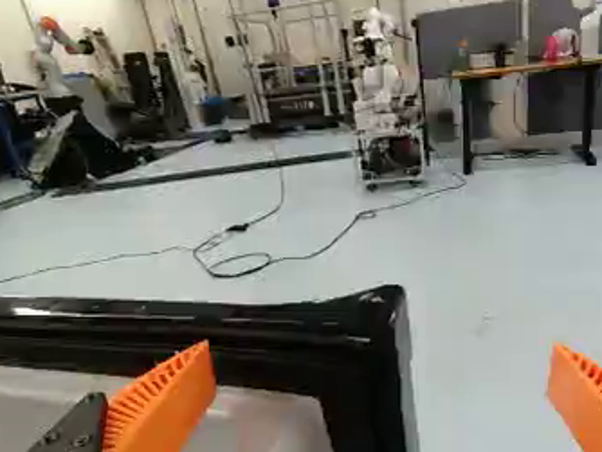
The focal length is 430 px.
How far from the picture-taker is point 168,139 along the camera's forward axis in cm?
809.3

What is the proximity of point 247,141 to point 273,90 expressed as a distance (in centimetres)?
83.5

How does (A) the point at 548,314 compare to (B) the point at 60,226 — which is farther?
(B) the point at 60,226

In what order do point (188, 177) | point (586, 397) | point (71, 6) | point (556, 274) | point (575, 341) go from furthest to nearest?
point (71, 6) > point (188, 177) > point (556, 274) > point (575, 341) > point (586, 397)

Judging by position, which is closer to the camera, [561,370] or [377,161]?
[561,370]

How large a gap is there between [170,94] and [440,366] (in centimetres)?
880.2

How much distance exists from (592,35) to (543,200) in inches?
49.84

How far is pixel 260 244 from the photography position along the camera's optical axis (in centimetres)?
261.5

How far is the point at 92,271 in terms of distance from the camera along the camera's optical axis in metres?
2.690

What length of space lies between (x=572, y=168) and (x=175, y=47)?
769.5 cm

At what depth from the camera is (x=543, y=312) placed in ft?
4.520

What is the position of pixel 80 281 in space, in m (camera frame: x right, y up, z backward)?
(-1.162, -0.317, -2.565)

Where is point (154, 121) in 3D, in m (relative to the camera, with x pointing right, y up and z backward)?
(-2.447, 1.752, -8.179)

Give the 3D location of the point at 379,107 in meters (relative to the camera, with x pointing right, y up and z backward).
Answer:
(0.544, 0.804, -2.965)

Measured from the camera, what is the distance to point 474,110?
3497mm

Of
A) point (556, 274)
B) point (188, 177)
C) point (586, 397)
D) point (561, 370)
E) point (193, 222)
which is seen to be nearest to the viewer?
point (586, 397)

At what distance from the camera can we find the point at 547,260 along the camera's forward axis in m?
1.712

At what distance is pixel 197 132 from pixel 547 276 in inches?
288.14

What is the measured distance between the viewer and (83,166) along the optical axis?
17.127 feet

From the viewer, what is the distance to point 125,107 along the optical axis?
822.1cm

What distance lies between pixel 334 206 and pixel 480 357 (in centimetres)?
192.4

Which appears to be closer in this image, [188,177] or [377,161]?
[377,161]

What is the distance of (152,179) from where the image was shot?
5.068 metres
